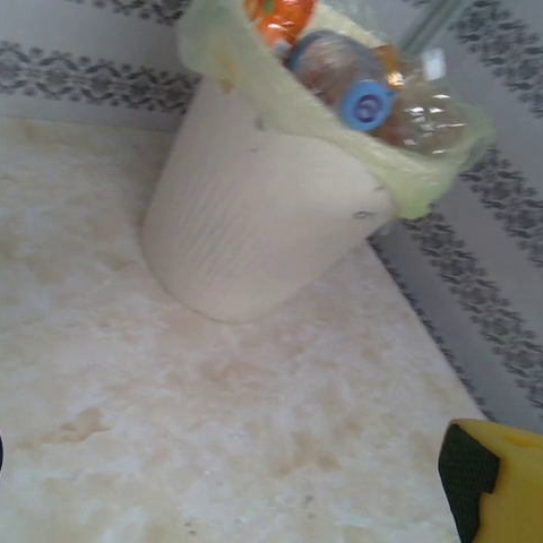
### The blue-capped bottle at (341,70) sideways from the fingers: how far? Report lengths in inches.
Right 3.6in

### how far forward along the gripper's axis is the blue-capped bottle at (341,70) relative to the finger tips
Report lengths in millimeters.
305mm

